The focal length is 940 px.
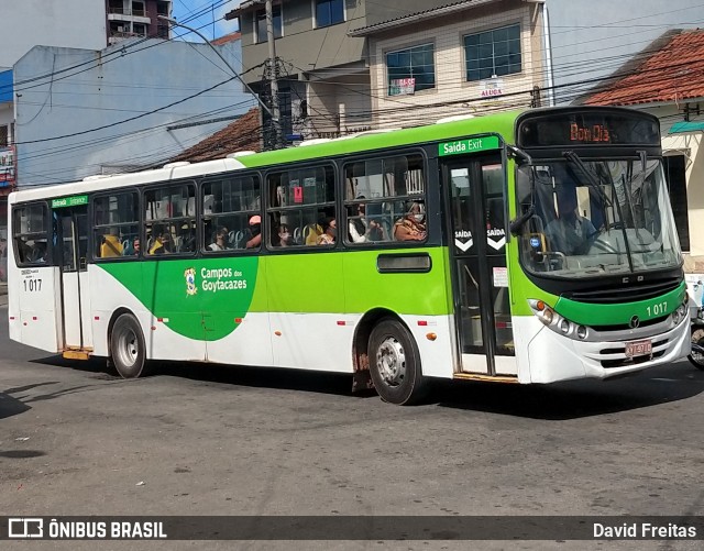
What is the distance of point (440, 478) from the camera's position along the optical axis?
23.7 ft

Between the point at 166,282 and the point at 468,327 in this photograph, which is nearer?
the point at 468,327

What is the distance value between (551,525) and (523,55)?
23.7 meters

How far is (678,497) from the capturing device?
255 inches

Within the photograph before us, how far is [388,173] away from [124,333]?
6.24m

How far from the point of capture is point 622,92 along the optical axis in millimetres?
23578

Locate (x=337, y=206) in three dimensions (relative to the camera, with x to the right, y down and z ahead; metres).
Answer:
(-0.18, -0.82, 11.20)

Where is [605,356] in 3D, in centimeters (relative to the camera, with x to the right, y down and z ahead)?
(249, 80, 925)

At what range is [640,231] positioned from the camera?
9789 millimetres

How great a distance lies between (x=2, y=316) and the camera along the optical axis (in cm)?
3033

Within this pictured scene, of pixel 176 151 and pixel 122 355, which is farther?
pixel 176 151

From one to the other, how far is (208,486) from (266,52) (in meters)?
33.7

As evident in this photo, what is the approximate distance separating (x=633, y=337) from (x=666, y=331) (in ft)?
1.87

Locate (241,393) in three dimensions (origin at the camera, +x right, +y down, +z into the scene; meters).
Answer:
(-1.46, 1.55, 12.46)

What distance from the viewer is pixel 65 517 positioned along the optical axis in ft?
21.7

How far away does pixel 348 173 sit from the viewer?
1112 cm

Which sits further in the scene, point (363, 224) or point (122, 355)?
point (122, 355)

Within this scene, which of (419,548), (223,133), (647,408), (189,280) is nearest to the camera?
(419,548)

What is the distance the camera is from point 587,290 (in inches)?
362

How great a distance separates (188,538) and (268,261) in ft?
21.3

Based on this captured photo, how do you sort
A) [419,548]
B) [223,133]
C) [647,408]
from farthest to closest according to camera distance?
1. [223,133]
2. [647,408]
3. [419,548]

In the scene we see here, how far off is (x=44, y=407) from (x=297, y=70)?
2808cm

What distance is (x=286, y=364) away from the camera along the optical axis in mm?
12031
